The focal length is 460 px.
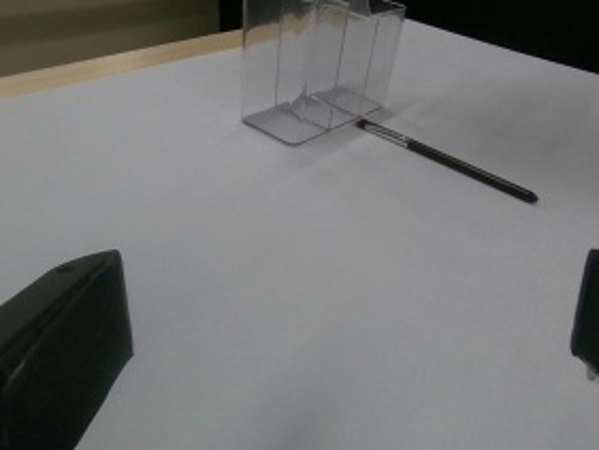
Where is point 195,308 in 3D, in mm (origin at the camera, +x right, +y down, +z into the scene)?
(-48, 38, 213)

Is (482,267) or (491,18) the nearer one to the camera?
(482,267)

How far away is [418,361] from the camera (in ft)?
0.663

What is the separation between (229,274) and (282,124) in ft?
0.497

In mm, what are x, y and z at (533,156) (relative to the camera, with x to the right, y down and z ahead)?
(191, -55, 374)

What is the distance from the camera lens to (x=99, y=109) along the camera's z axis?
359 mm

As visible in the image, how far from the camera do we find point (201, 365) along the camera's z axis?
189 millimetres

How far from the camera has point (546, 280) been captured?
0.255 meters

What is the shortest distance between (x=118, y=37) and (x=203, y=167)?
1.546 meters

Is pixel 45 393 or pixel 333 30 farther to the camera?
pixel 333 30

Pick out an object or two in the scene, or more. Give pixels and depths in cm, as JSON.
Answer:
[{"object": "organizer", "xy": [318, 60], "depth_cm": 31.9}]

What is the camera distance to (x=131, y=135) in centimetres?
33.3

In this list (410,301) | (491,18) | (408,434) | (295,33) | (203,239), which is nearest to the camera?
(408,434)

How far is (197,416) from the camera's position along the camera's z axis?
0.562ft

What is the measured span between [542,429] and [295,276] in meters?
0.127

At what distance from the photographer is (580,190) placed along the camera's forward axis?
0.338m

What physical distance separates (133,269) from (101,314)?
16.1cm

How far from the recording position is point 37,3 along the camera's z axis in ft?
4.494
